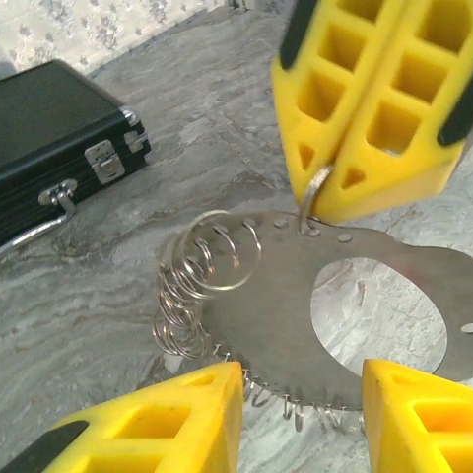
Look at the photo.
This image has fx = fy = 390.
### how much do we shift the wrist sideways to center the fingers on the shut black case at (33, 148)
Report lengths in centimeters. No need to be exact.
24 cm left

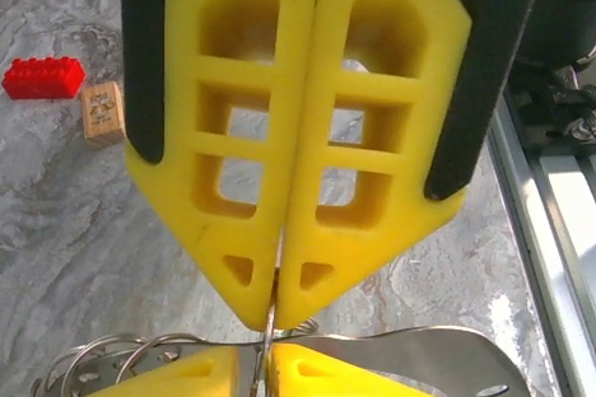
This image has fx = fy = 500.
### how much do we shift the wrist sideways to center the fingers on the tan block at (102, 112)
Report lengths in centimeters. No need to be exact.
12 cm left

